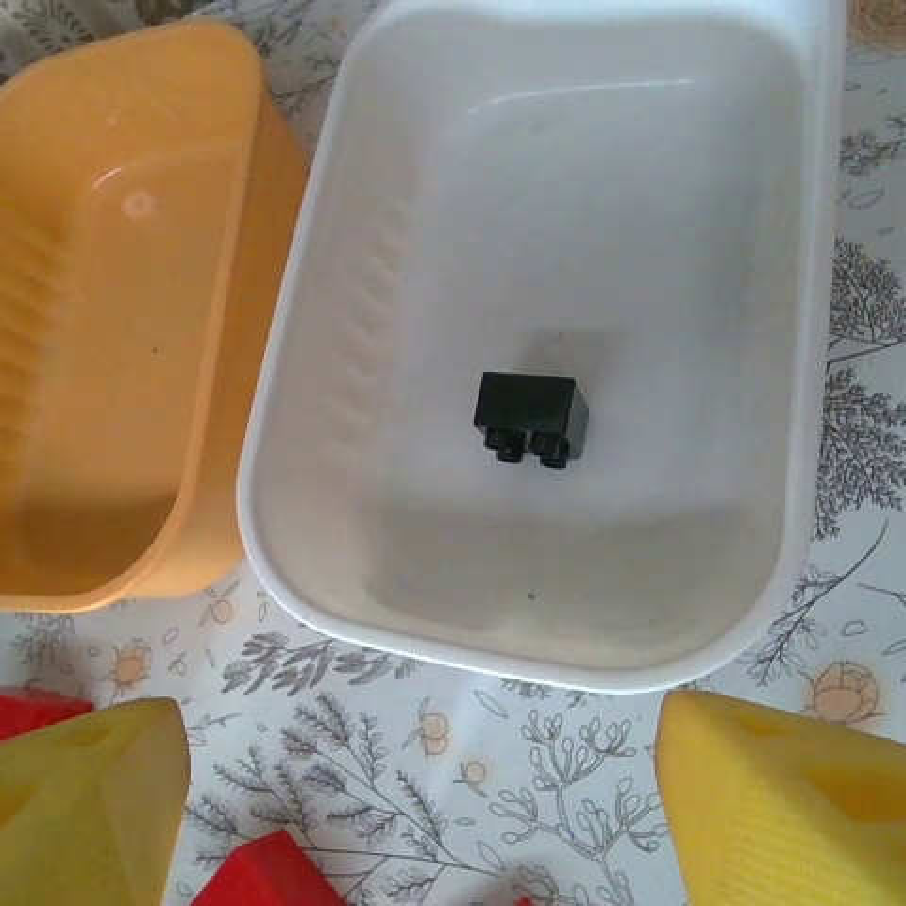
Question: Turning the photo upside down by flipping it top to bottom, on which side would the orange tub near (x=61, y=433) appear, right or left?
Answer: left

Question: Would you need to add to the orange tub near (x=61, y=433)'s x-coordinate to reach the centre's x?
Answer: yes

